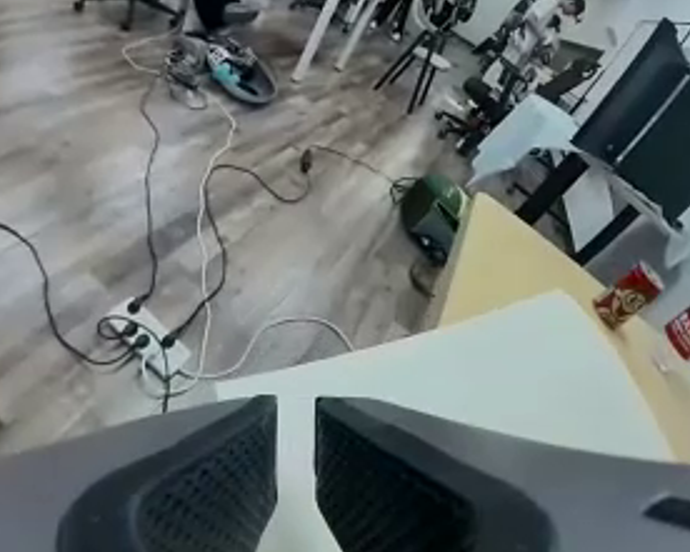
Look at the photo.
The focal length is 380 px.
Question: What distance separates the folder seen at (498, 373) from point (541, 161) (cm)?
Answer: roughly 407.4 centimetres

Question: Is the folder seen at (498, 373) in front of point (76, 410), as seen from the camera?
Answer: yep

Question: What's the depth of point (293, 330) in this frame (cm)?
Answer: roughly 111.5 centimetres

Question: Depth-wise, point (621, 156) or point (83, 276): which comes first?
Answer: point (83, 276)

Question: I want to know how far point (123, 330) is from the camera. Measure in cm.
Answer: roughly 85.9 centimetres

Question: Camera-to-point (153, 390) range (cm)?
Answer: roughly 82.3 centimetres

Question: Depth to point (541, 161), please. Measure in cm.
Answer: roughly 361.0 centimetres

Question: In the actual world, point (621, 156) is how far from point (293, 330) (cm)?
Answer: roughly 135.0 centimetres

